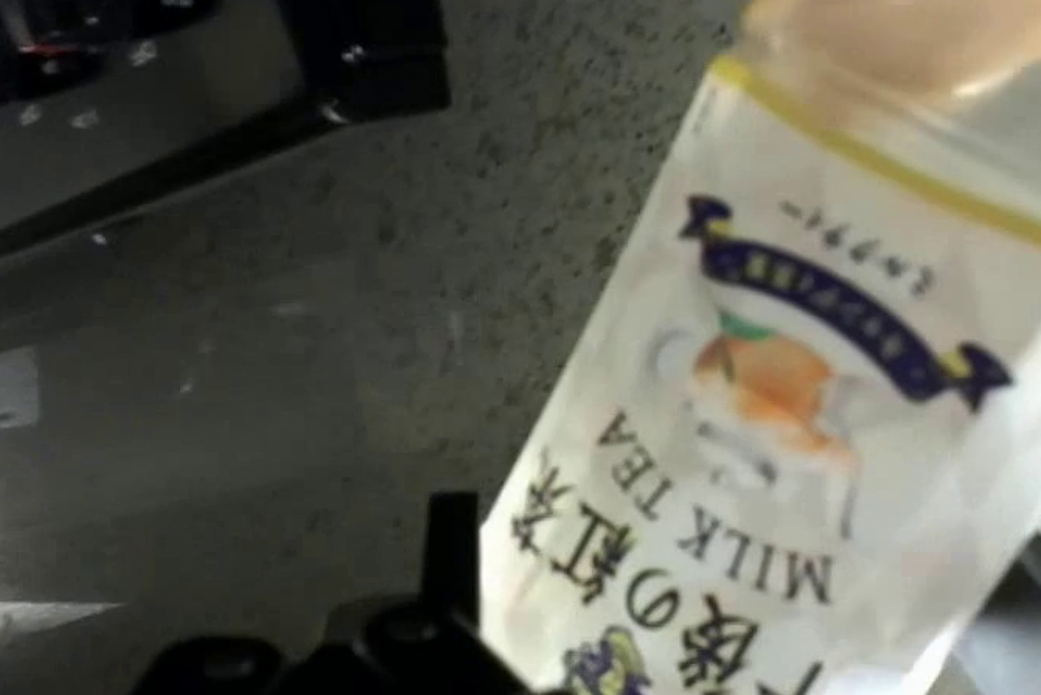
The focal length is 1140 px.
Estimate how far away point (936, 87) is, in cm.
12.0
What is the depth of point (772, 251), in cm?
12.7
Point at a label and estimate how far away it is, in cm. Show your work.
Location: (866, 356)
Endpoints: (573, 356), (1004, 570)
Size in pixels = √((1004 - 573)² + (570 - 356)²) = 481 px
Actual size ≈ 5.7 cm
Distance = focal length · actual size / size in pixels = 1140 · 5.7 / 481 = 13.5 cm
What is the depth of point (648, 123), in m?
0.393
